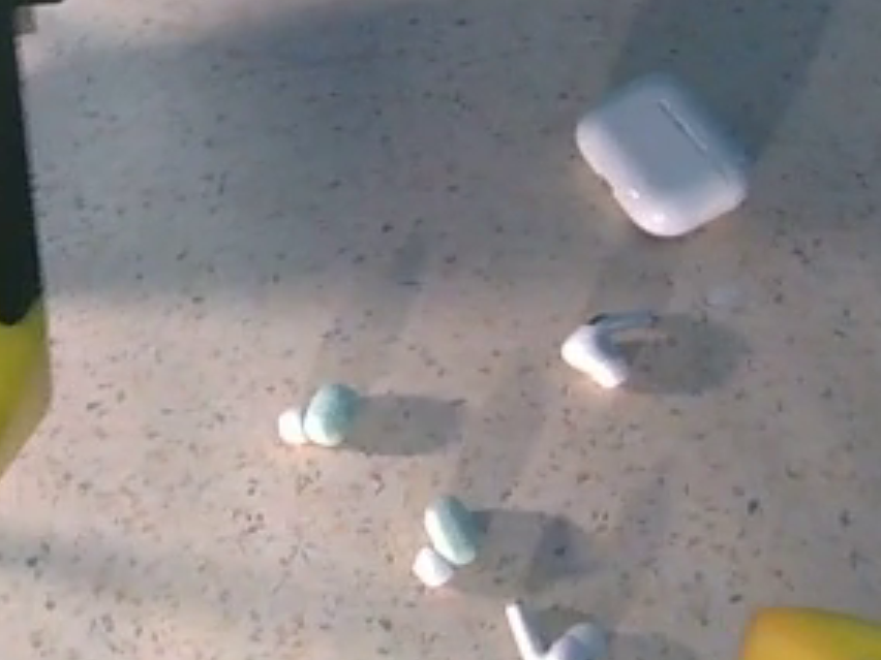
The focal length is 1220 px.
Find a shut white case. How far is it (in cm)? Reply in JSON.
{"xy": [662, 153], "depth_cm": 41.9}
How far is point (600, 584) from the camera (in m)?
0.37
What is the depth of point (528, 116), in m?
0.46
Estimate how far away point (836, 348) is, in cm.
39.4
